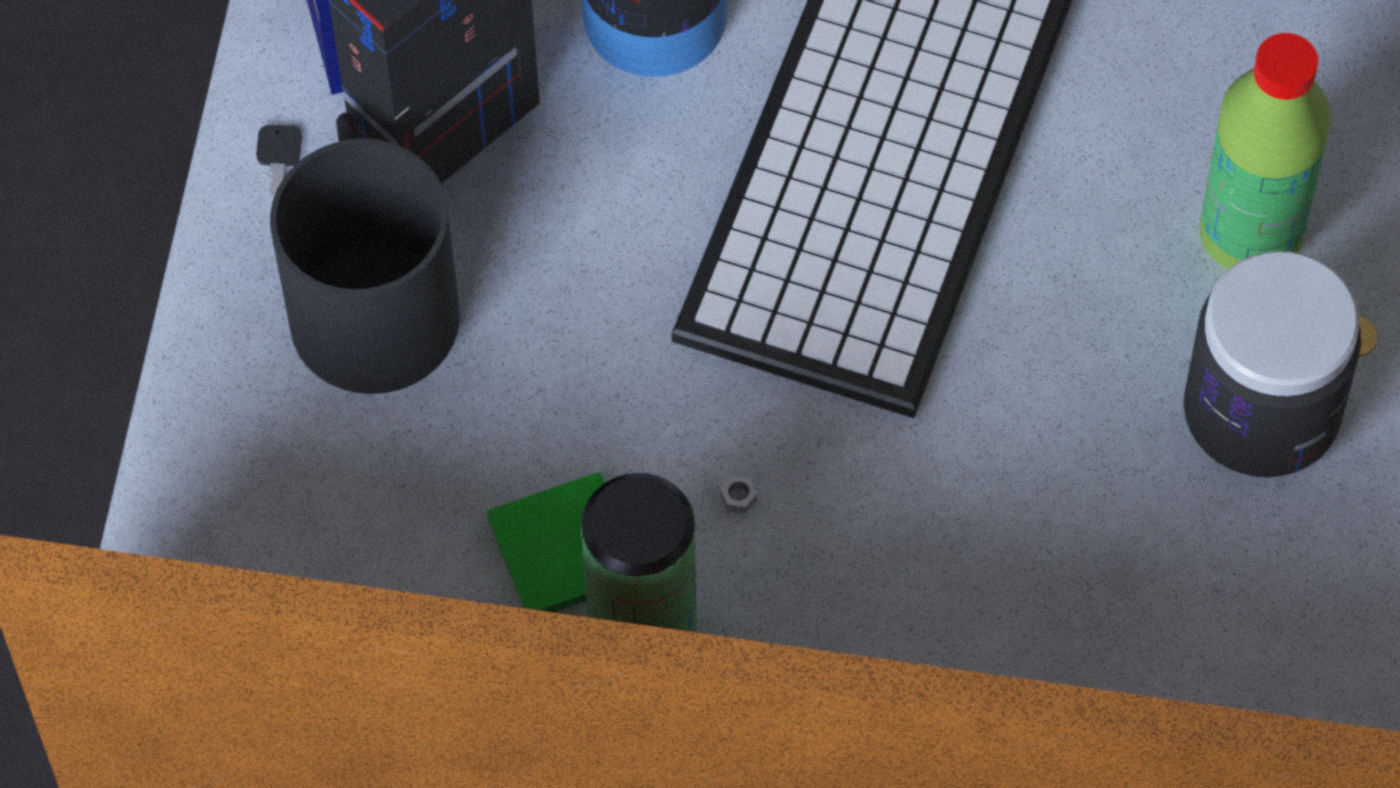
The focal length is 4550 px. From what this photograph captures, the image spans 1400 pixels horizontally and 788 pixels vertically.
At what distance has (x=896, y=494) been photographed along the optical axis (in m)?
2.275

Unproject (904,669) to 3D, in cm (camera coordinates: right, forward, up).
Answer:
(9.1, 203.7, -12.3)

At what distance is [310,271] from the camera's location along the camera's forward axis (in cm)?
232.6

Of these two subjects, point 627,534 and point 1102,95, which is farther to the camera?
point 1102,95

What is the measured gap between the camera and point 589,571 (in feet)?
7.029

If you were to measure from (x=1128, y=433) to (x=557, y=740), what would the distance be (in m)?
0.352

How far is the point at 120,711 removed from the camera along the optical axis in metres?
2.188

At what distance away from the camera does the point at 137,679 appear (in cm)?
214.7

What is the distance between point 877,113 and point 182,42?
120.4 cm

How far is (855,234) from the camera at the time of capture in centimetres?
232.2

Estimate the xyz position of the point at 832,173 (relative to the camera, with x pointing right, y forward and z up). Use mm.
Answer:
(68, 2341, 113)

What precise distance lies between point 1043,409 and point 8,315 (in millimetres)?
1254

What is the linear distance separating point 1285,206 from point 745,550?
0.319 m

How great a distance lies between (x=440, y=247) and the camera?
2.220 metres

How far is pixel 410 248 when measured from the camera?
7.649ft

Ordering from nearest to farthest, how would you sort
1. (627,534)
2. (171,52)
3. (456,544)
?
(627,534)
(456,544)
(171,52)

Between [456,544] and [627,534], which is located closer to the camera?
[627,534]
